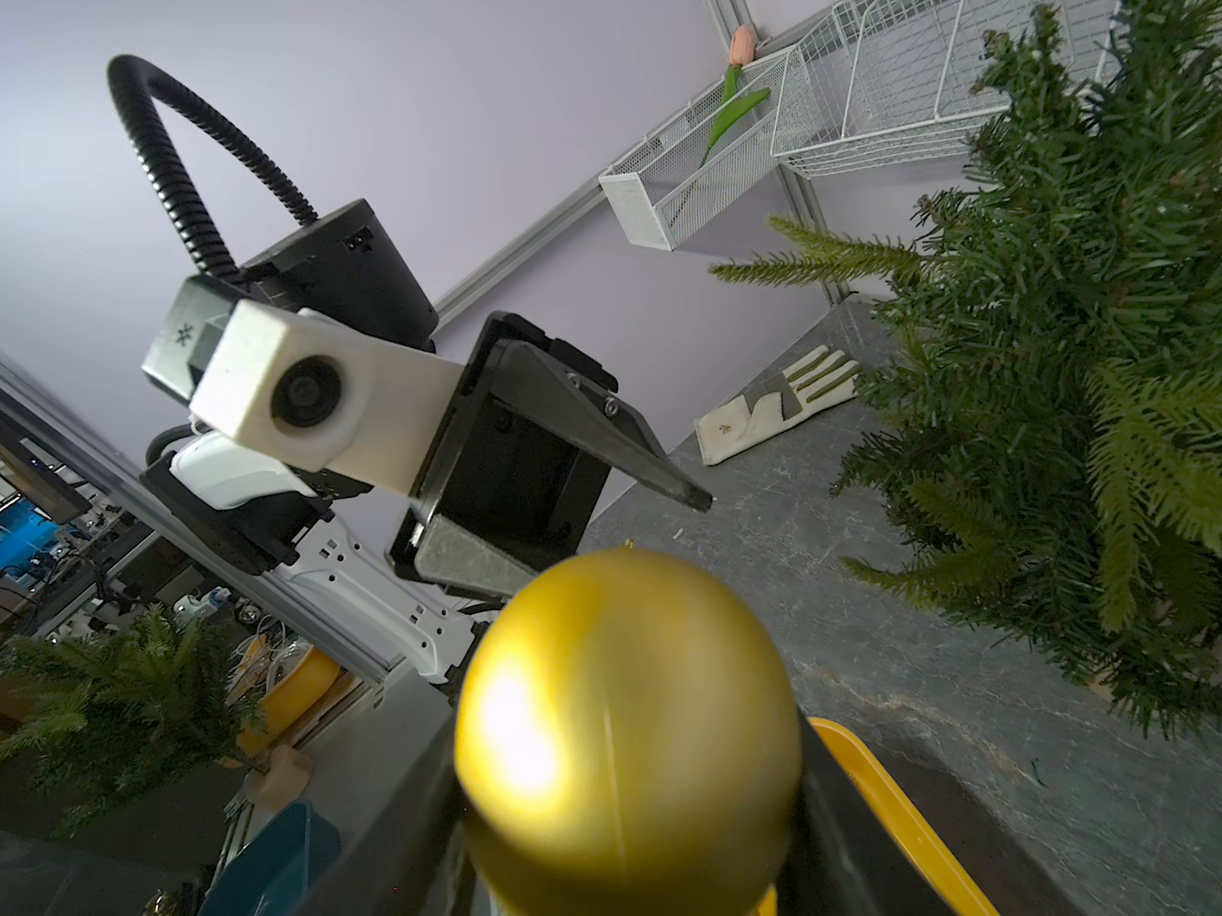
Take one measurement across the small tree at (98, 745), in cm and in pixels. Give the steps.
True size: about 19.6 cm
Endpoints: (59, 643), (121, 806)
Size in pixels = sqrt((121 - 59)^2 + (806 - 643)^2) = 174 px
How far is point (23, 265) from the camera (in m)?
0.59
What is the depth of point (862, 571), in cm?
23.2
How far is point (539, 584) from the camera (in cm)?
8.4
